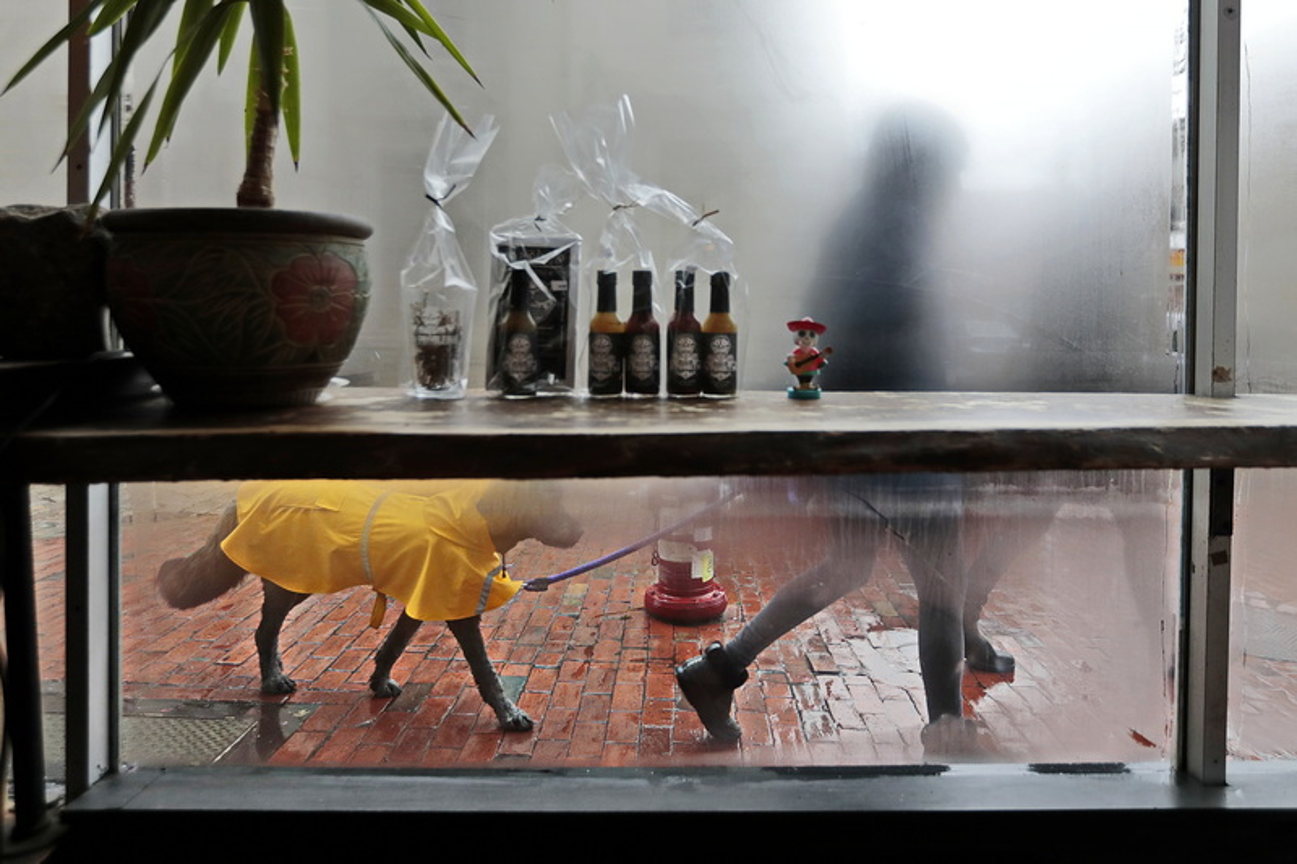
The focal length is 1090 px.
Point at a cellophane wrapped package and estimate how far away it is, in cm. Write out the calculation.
Position in the image: (626, 203)
Endpoints: (597, 106), (652, 394)
Size in pixels = √((652 − 597)² + (394 − 106)²) = 293 px
Real size ≈ 41.0 cm
Distance from the camera = focal length × real size / size in pixels = 1090 × 41.0 / 293 = 152.5 cm
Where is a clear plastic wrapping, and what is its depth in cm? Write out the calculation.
Position in the image: (637, 261)
Endpoints: (592, 106), (702, 394)
Size in pixels = √((702 − 592)² + (394 − 106)²) = 308 px
Real size ≈ 43.0 cm
Distance from the camera = focal length × real size / size in pixels = 1090 × 43.0 / 308 = 152.2 cm
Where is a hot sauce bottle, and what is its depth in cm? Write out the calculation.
Position in the image: (683, 342)
Endpoints: (683, 396), (684, 269)
Size in pixels = √((684 − 683)² + (396 − 269)²) = 127 px
Real size ≈ 16.7 cm
Distance from the camera = focal length × real size / size in pixels = 1090 × 16.7 / 127 = 143.3 cm
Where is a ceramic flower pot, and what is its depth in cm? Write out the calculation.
Position in the image: (239, 302)
Endpoints: (106, 289), (362, 312)
Size in pixels = √((362 − 106)² + (312 − 289)²) = 257 px
Real size ≈ 28.5 cm
Distance from the camera = focal length × real size / size in pixels = 1090 × 28.5 / 257 = 120.9 cm
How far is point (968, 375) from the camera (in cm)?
163.8
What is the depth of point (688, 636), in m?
1.741
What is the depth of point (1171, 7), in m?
1.610
